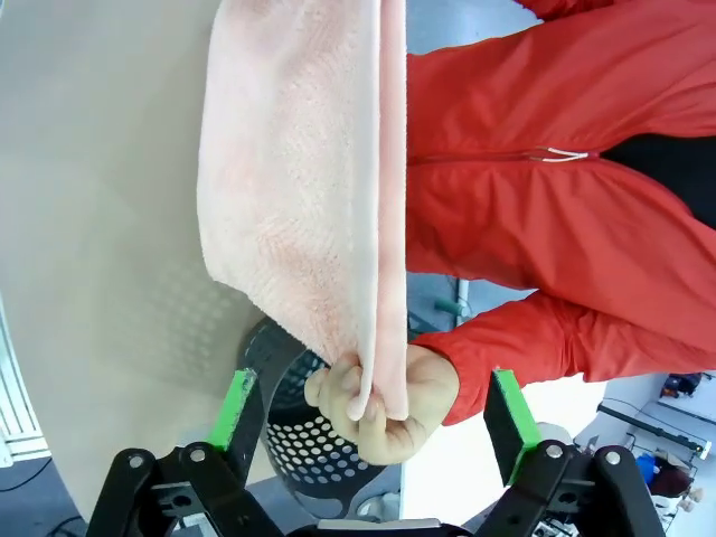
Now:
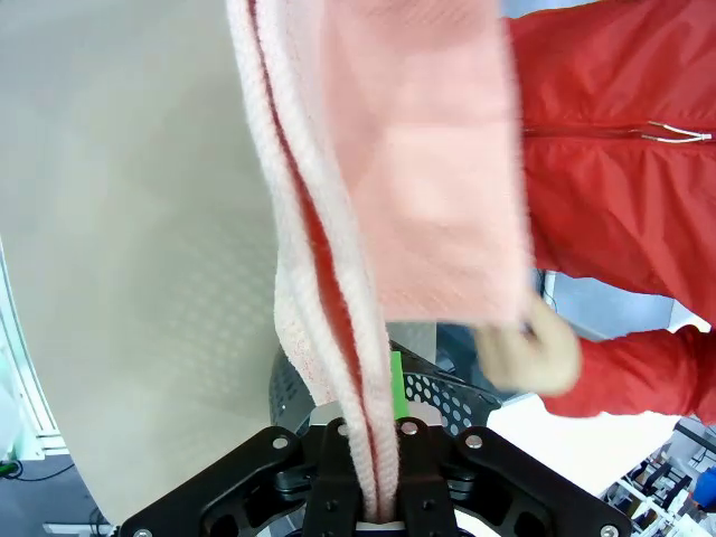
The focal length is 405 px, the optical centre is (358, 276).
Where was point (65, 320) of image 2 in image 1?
[50, 310]
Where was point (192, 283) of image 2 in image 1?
[169, 273]
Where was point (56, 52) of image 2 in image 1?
[53, 60]
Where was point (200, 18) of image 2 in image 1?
[182, 42]
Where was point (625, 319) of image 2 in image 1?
hidden
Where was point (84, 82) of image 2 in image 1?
[78, 90]
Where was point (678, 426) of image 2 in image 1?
[601, 408]
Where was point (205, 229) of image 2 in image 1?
[181, 225]
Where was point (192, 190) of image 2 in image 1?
[171, 191]
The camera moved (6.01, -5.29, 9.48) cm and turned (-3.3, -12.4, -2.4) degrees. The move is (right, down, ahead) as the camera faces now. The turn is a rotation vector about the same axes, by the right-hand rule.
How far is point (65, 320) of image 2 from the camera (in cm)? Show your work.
In image 1: (50, 310)
Lens distortion: too large to triangulate
Estimated depth ≈ 42.0 cm
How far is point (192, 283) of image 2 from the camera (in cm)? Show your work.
In image 1: (169, 273)
Lens distortion: too large to triangulate
Estimated depth ≈ 47.2 cm
